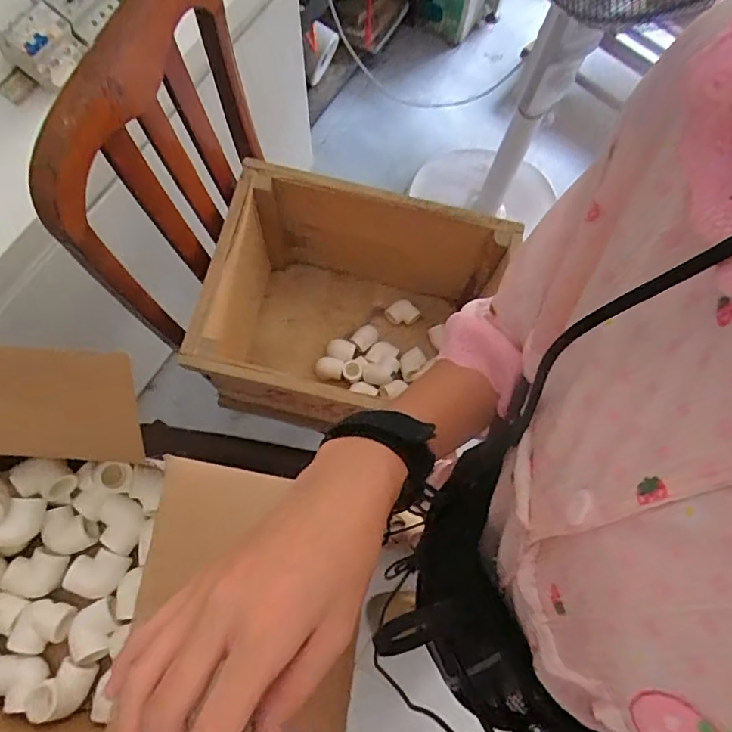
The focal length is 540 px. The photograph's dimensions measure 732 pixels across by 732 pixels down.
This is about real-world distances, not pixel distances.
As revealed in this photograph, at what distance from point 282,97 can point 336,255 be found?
0.49 m

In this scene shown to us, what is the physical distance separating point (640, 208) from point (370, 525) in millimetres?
173

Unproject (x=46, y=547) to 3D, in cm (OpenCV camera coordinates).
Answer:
(-31.6, 17.9, 53.8)

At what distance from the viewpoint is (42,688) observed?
0.49m

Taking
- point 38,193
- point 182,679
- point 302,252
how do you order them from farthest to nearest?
1. point 302,252
2. point 38,193
3. point 182,679

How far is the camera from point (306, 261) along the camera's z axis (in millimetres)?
954

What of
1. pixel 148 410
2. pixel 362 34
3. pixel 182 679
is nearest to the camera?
pixel 182 679

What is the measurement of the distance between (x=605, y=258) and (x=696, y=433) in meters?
0.09

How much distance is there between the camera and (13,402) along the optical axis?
17.53 inches

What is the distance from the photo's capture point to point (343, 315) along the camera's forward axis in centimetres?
95.7

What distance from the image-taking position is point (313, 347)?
0.93 meters

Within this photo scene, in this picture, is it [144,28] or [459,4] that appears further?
[459,4]

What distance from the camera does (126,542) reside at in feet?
1.79

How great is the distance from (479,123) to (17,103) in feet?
3.79

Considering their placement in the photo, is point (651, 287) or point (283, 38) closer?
point (651, 287)

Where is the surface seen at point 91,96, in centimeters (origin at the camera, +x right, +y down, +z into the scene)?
(-23.2, -22.7, 45.9)

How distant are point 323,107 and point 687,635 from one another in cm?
159.7

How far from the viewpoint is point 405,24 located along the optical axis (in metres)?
1.49

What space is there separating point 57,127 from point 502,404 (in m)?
0.41

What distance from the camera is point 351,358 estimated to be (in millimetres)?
901

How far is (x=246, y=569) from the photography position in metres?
0.21

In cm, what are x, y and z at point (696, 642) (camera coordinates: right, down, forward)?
(11.2, 9.3, 18.4)

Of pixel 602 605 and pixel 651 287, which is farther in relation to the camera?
pixel 602 605
